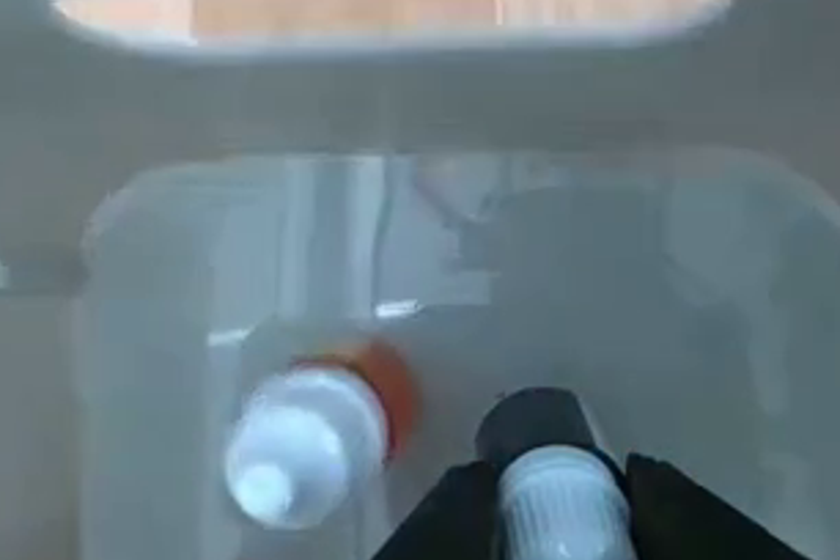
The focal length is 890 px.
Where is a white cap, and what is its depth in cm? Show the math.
Location: (306, 454)
Edge pixels: (237, 499), (369, 387)
Apparent size = sqrt((369 - 237)**2 + (499 - 387)**2) = 173 px
Actual size ~ 2.1 cm
Depth = focal length * actual size / apparent size = 890 * 2.1 / 173 = 10.8 cm
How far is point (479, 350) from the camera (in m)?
0.134
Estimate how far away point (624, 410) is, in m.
0.133
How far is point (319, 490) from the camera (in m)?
0.102
